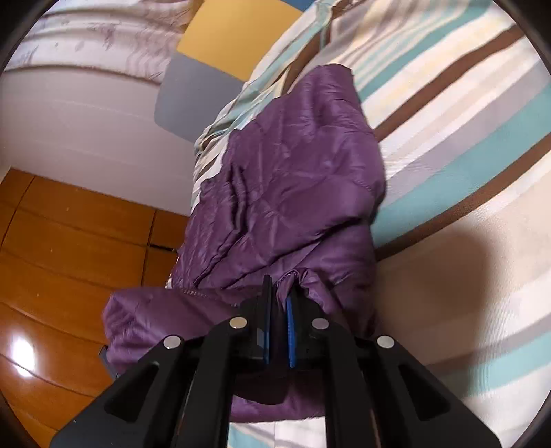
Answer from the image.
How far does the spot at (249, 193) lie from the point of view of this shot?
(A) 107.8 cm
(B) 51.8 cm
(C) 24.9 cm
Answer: (C)
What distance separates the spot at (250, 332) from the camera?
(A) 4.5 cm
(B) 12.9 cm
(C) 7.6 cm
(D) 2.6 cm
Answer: (C)
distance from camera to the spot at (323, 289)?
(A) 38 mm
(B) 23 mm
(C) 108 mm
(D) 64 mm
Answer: (C)
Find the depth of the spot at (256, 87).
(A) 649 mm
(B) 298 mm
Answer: (A)
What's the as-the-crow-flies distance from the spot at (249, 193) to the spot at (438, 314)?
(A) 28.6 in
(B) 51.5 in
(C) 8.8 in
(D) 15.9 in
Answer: (C)
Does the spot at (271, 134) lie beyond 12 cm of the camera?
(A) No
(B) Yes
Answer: (B)
